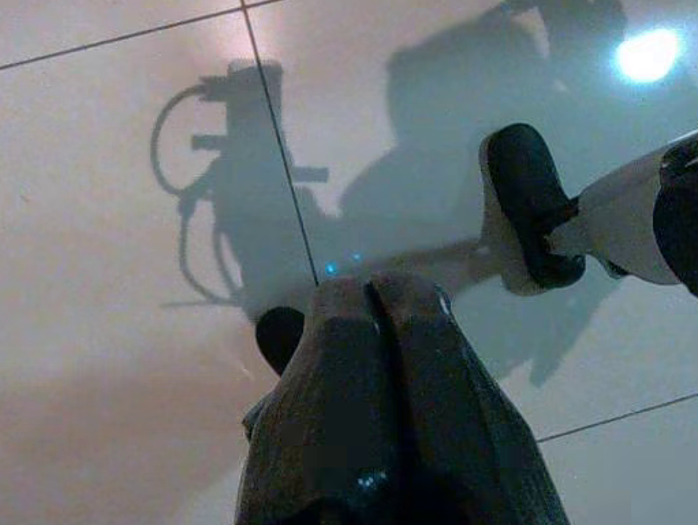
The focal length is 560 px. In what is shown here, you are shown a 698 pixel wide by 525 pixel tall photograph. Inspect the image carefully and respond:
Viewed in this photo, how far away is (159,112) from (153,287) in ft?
0.627

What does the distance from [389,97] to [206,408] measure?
0.406 meters

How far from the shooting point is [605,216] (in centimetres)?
45.1

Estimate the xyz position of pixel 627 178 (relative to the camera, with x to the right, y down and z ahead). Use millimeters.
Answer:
(212, -64, 424)

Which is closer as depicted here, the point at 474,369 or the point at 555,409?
the point at 474,369

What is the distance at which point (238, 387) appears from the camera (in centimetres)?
63.6

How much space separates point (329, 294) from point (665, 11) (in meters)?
0.718

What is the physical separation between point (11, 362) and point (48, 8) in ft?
1.263

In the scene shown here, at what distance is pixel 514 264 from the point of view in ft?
2.135

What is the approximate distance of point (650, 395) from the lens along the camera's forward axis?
2.273 feet

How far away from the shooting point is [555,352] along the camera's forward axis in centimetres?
66.9

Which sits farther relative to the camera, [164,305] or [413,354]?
[164,305]

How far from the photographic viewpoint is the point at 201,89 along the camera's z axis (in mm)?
586

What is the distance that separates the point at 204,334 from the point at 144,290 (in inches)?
3.25

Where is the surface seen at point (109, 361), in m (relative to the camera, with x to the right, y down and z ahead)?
(-0.268, 0.111, 0.615)

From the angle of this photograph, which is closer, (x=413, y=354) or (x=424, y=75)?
(x=413, y=354)

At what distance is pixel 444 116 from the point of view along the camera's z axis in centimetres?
61.9

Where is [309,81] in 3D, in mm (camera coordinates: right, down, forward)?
(-43, -198, 599)

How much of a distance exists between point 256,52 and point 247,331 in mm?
309

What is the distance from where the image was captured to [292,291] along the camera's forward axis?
633 mm

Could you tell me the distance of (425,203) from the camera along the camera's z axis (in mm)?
631
